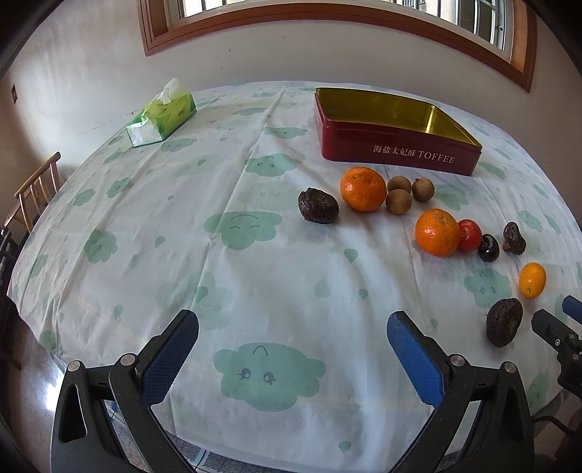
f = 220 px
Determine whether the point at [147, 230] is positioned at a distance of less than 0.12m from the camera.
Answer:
no
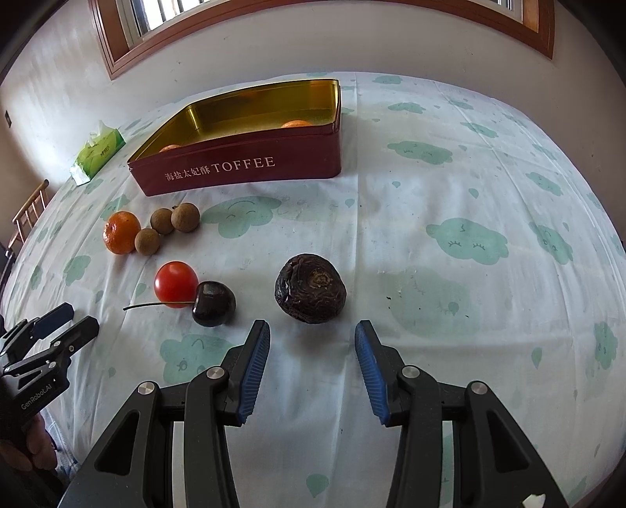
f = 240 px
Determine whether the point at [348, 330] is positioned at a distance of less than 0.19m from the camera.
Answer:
yes
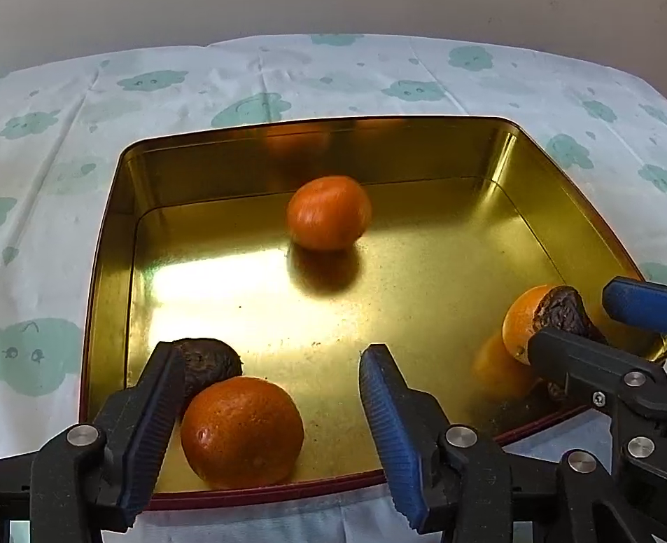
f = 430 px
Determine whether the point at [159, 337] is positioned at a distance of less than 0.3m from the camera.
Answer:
yes
